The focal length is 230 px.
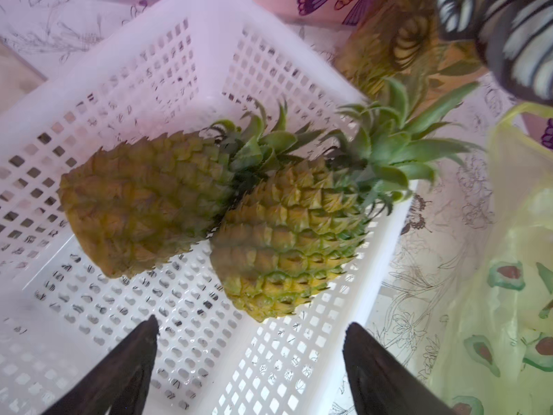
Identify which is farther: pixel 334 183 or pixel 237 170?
pixel 237 170

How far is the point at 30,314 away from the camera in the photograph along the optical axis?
18.1 cm

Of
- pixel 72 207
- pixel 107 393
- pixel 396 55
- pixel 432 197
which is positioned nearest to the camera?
pixel 107 393

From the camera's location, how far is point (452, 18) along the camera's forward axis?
0.565ft

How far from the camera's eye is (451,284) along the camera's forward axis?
0.366 meters

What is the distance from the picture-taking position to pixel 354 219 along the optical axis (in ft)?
0.578

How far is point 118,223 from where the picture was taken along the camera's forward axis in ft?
0.466

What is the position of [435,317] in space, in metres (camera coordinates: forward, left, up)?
(0.341, -0.211, -0.138)

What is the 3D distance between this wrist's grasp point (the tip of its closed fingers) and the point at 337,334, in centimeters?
10.3

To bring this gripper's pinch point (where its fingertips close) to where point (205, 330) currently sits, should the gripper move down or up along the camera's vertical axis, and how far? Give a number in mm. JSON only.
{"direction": "down", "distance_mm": 67}

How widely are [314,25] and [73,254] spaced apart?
0.453 m

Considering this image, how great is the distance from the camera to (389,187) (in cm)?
18.6

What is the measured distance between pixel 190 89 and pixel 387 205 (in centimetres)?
23.8

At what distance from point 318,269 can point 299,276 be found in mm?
15

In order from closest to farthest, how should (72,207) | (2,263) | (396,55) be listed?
(72,207)
(2,263)
(396,55)

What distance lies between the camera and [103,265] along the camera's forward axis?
0.148m

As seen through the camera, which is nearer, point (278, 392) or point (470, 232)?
point (278, 392)

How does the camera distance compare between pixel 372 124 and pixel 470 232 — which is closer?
pixel 372 124

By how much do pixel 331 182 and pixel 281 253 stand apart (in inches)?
2.37

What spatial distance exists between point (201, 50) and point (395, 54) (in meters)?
0.217

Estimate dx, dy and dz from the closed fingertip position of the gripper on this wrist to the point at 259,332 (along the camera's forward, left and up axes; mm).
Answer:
(137, 8, -67)

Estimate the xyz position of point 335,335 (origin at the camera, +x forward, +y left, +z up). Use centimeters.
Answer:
(17.5, -4.1, -8.6)

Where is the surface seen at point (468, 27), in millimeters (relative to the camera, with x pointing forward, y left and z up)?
(174, -131, 116)

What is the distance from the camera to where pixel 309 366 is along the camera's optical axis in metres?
0.177

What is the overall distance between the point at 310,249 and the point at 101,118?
0.190m

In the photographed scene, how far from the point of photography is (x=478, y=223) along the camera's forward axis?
0.415 metres

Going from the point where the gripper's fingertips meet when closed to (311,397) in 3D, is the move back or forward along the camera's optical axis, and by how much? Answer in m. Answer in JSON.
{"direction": "forward", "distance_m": 0.063}
